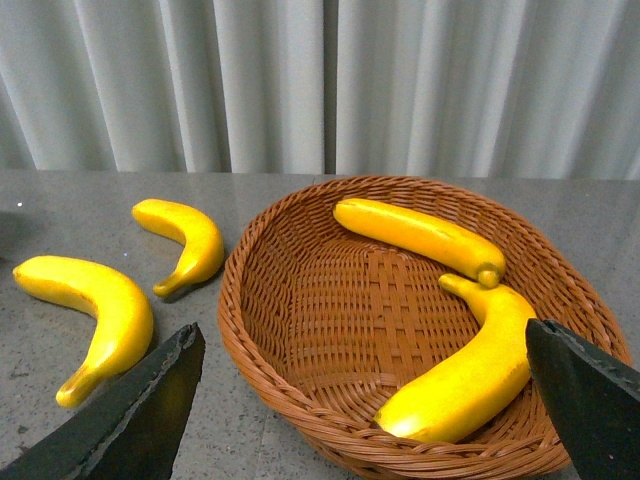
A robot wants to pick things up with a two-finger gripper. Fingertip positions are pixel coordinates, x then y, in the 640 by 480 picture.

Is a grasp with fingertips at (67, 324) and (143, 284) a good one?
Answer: Yes

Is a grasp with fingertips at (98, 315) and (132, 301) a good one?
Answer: No

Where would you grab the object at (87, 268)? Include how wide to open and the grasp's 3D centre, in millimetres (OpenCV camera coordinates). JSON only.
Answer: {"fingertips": [[75, 324], [152, 293]], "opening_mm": 63, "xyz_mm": [-175, 54, 338]}

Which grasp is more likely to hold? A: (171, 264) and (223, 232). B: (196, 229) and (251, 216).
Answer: A

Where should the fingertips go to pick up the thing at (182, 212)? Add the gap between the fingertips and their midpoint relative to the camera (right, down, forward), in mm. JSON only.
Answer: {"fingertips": [[169, 248], [225, 236]], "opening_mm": 61, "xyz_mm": [-134, -3, 435]}

